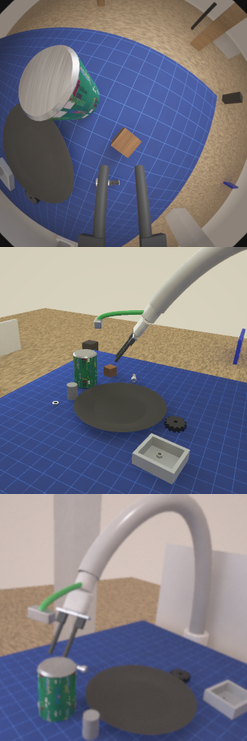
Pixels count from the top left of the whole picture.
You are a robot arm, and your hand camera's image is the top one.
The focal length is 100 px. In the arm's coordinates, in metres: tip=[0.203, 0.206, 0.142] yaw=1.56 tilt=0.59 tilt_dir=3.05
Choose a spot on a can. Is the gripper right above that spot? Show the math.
Can: pixel (57, 87)
Where the gripper would land: (120, 150)
Gap right in the picture ≈ -0.050 m
Gap up in the picture ≈ 0.081 m
Picture right, in the arm's axes = (cos(yaw), sin(yaw)) = (cos(1.56), sin(1.56)) = (0.011, 1.000)
Picture up, in the arm's axes = (-sin(yaw), cos(yaw)) = (-1.000, 0.011)
Move = gap right · picture right + gap up · picture up = -0.050 · (0.011, 1.000) + 0.081 · (-1.000, 0.011) = (-0.082, -0.049) m
New position = tip + move = (0.203, 0.206) + (-0.082, -0.049) = (0.121, 0.157) m
Distance to move = √((-0.082)² + (-0.049)²) = 0.096 m
Lined up (within 0.02 m)? 0.096 ≥ 0.02, so no
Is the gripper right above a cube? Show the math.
Cube: pixel (125, 142)
Where the gripper would land: (120, 150)
Gap right in the picture ≈ 0.008 m
Gap up in the picture ≈ 0.022 m
Picture right, in the arm's axes = (cos(yaw), sin(yaw)) = (cos(1.56), sin(1.56)) = (0.011, 1.000)
Picture up, in the arm's axes = (-sin(yaw), cos(yaw)) = (-1.000, 0.011)
Move = gap right · picture right + gap up · picture up = 0.008 · (0.011, 1.000) + 0.022 · (-1.000, 0.011) = (-0.022, 0.008) m
New position = tip + move = (0.203, 0.206) + (-0.022, 0.008) = (0.181, 0.214) m
Distance to move = √((-0.022)² + 0.008²) = 0.023 m
Lined up (within 0.02 m)? 0.023 ≥ 0.02, so no
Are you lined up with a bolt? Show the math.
Bolt: pixel (110, 182)
Where the gripper would land: (120, 150)
Gap right in the picture ≈ -0.018 m
Gap up in the picture ≈ -0.061 m
Picture right, in the arm's axes = (cos(yaw), sin(yaw)) = (cos(1.56), sin(1.56)) = (0.011, 1.000)
Picture up, in the arm's axes = (-sin(yaw), cos(yaw)) = (-1.000, 0.011)
Move = gap right · picture right + gap up · picture up = -0.018 · (0.011, 1.000) + (-0.061) · (-1.000, 0.011) = (0.061, -0.019) m
New position = tip + move = (0.203, 0.206) + (0.061, -0.019) = (0.264, 0.187) m
Distance to move = √(0.061² + (-0.019)²) = 0.064 m
Lined up (within 0.02 m)? 0.064 ≥ 0.02, so no
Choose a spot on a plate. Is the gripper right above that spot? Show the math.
Plate: pixel (38, 157)
Where the gripper would land: (120, 150)
Gap right in the picture ≈ -0.185 m
Gap up in the picture ≈ -0.027 m
Picture right, in the arm's axes = (cos(yaw), sin(yaw)) = (cos(1.56), sin(1.56)) = (0.011, 1.000)
Picture up, in the arm's axes = (-sin(yaw), cos(yaw)) = (-1.000, 0.011)
Move = gap right · picture right + gap up · picture up = -0.185 · (0.011, 1.000) + (-0.027) · (-1.000, 0.011) = (0.025, -0.185) m
New position = tip + move = (0.203, 0.206) + (0.025, -0.185) = (0.228, 0.021) m
Distance to move = √(0.025² + (-0.185)²) = 0.187 m
Lined up (within 0.02 m)? 0.187 ≥ 0.02, so no
